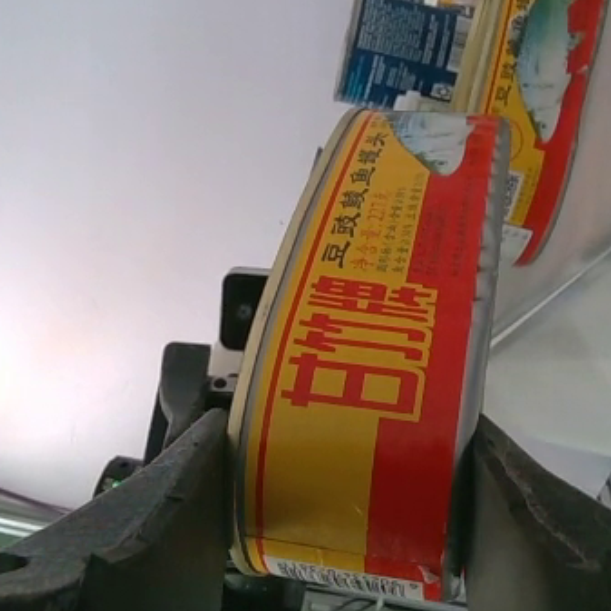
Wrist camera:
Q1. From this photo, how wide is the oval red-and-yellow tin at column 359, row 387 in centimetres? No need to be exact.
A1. 4

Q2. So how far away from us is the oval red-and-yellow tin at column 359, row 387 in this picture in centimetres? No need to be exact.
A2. 13

